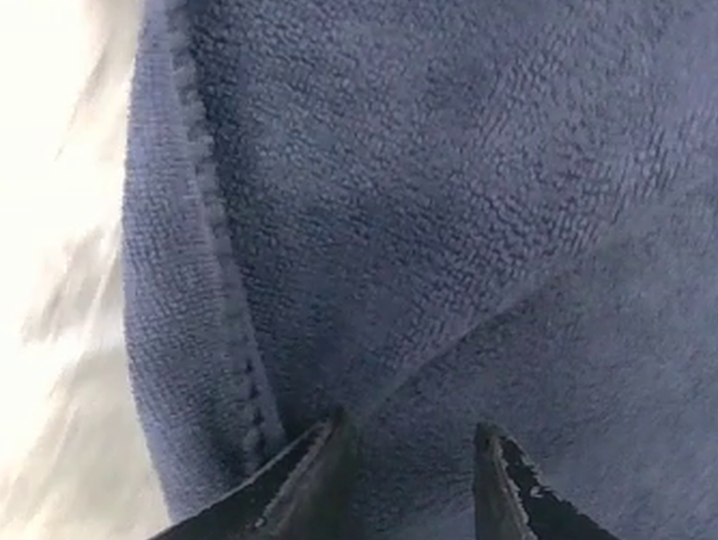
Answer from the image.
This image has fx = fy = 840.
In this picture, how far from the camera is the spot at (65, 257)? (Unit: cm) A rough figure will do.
About 13 centimeters.
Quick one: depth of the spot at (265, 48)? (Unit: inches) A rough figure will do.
About 5 inches.
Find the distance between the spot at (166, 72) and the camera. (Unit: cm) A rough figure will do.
About 12 centimeters.
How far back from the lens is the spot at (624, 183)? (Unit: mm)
About 141 millimeters.
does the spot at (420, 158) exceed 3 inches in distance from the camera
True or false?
True.
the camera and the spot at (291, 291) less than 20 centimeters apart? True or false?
True.
